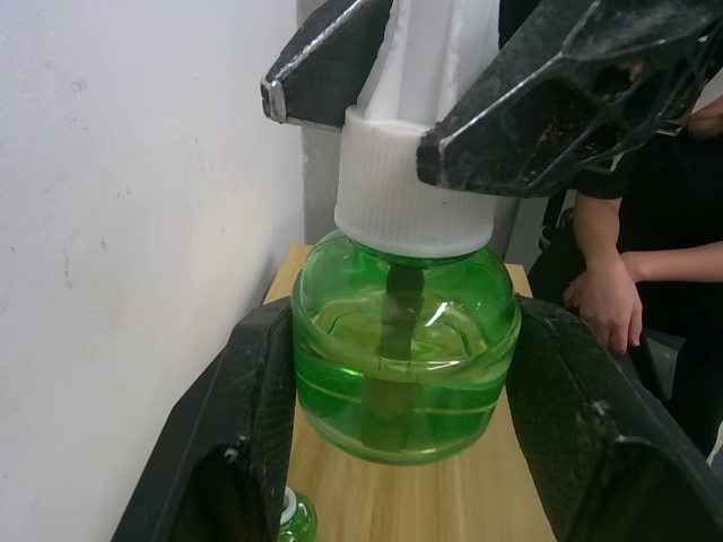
The camera sees pixel (255, 158) at a depth of 482 mm.
The picture puts pixel (348, 471) at a depth of 305 mm.
The camera depth at pixel (26, 514) is 197 mm.
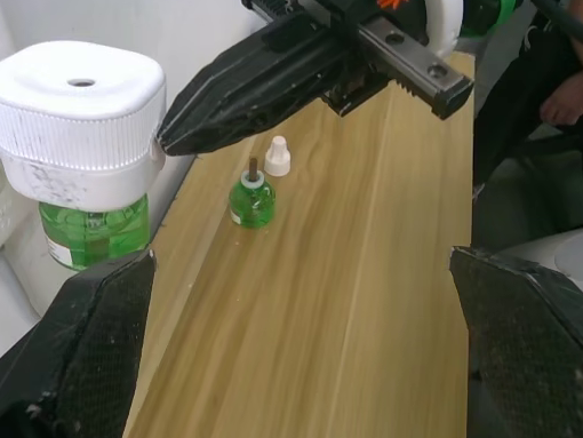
The camera sees the white mosquito repellent heater near (73, 105) at a depth of 126 mm.
The picture puts pixel (65, 154) at a depth of 132 mm.
The camera depth at the small white cap near (277, 157) is 432 mm.
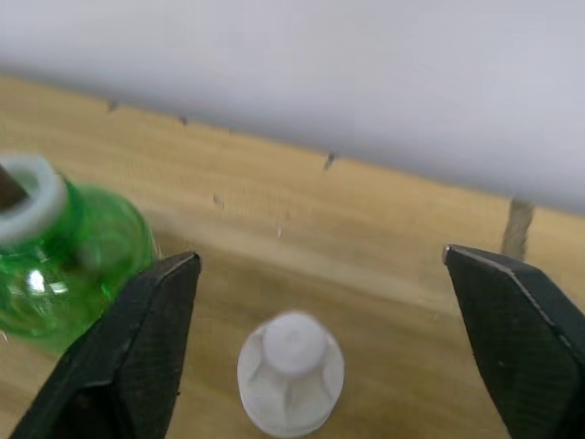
The camera sees the white cap near (289, 373) at a depth of 86 mm.
The picture puts pixel (263, 377) at a depth of 89 mm.
The camera depth at pixel (478, 238) is 136 mm.
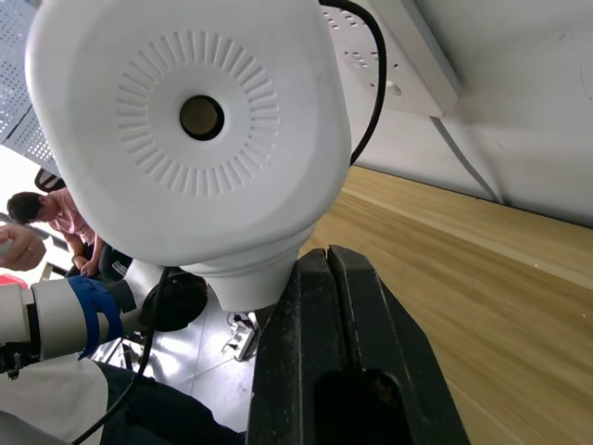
The camera sees pixel (68, 182) at a depth of 62 mm.
The picture puts pixel (345, 276) at a depth of 75 mm.
The camera depth at pixel (482, 363) is 322 mm.
